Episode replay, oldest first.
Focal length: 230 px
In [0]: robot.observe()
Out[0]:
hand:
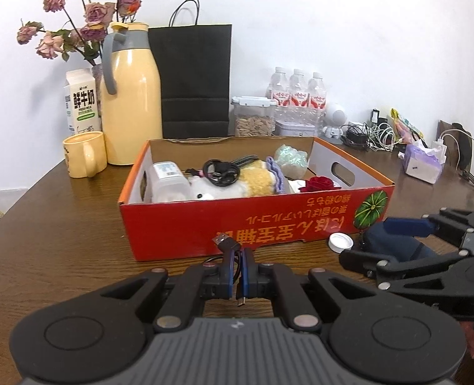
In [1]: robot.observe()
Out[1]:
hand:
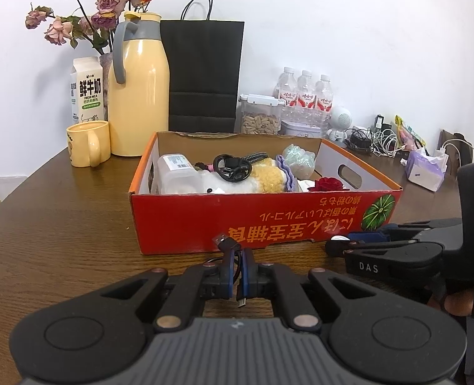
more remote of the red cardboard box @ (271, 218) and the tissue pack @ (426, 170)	The tissue pack
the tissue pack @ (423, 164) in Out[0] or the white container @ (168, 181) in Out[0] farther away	The tissue pack
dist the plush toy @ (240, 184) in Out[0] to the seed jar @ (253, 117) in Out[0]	357 mm
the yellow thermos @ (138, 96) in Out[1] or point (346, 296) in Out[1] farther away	The yellow thermos @ (138, 96) in Out[1]
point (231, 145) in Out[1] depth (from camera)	417 mm
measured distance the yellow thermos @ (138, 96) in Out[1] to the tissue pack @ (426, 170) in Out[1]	714 mm
